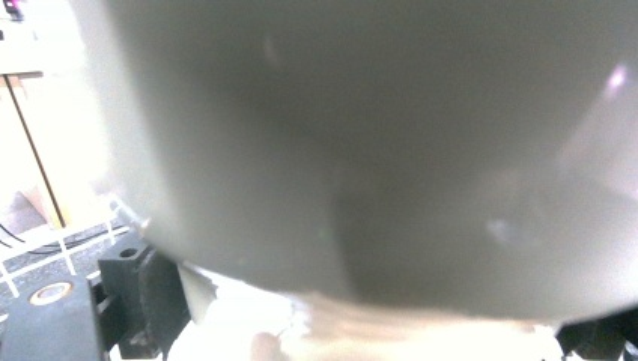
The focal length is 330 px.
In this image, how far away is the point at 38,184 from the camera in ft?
4.272

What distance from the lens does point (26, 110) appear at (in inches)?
46.52

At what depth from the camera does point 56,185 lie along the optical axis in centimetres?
135.1

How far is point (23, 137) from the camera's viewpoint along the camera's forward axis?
47.57 inches

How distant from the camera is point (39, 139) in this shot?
48.99 inches

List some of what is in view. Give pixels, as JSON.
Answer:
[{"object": "cup", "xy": [361, 142]}]
